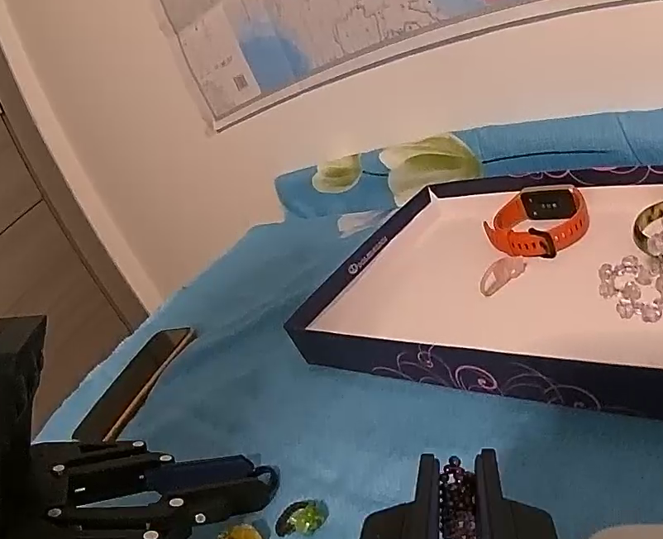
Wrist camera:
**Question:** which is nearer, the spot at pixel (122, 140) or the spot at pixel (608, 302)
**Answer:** The spot at pixel (608, 302).

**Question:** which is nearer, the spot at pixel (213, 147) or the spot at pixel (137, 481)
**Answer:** The spot at pixel (137, 481).

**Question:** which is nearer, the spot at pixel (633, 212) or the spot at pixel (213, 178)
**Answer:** The spot at pixel (633, 212).

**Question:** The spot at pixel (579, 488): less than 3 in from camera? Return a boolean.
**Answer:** False

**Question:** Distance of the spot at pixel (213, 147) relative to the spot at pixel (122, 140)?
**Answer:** 14.3 in.

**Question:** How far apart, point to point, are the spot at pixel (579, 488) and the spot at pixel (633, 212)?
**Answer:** 8.3 in.

